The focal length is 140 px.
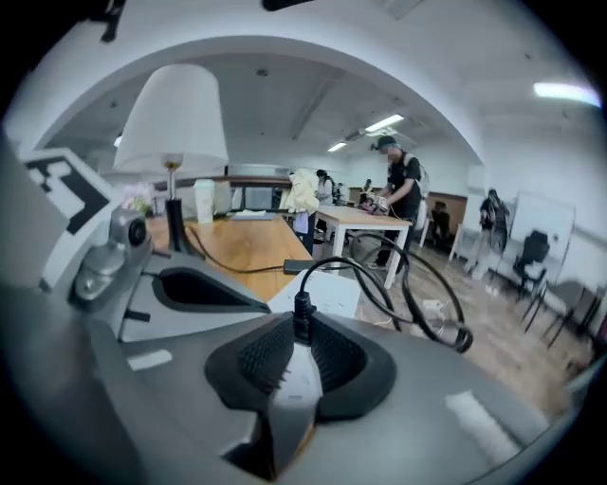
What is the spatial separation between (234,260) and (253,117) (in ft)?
16.813

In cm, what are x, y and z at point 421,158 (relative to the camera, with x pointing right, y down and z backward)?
(316.7, -226.8, -289.4)

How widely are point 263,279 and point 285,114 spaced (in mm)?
4873

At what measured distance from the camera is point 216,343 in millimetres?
53

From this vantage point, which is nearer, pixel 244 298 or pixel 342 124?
pixel 244 298

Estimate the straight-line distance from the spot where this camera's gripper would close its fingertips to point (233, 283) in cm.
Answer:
5.9

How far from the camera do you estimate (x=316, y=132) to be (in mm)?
4319

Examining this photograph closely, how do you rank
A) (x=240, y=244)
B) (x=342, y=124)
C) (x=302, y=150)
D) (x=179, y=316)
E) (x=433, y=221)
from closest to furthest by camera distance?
1. (x=179, y=316)
2. (x=240, y=244)
3. (x=433, y=221)
4. (x=342, y=124)
5. (x=302, y=150)

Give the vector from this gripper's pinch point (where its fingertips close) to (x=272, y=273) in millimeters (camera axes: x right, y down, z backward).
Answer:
(-50, 3, -148)

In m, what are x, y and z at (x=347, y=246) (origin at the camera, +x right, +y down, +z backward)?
(0.819, 0.078, -2.630)

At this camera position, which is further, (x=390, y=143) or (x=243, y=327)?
(x=390, y=143)

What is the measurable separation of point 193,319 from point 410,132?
4999 millimetres

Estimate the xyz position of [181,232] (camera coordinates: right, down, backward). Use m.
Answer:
(-0.241, -0.020, -0.233)

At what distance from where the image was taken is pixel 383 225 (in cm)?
106.4

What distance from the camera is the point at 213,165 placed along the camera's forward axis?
226 millimetres

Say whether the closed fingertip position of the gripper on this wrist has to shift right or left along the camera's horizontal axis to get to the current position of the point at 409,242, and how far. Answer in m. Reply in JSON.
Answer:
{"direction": "right", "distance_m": 1.128}

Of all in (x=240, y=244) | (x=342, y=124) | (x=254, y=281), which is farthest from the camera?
(x=342, y=124)

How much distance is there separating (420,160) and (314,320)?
15.817 ft

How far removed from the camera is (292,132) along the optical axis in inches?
173.32

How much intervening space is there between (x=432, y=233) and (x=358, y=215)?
9.741 feet

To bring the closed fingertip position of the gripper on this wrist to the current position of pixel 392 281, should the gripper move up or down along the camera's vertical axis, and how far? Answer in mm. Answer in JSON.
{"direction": "down", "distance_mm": 365}

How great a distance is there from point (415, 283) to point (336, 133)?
16.926 feet

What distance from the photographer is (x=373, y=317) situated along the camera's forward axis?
1.025 meters

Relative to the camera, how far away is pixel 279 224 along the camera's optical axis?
2.071 ft

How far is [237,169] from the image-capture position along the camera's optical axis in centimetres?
472.9

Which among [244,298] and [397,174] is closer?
[244,298]

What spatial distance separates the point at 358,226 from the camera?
1.003 m
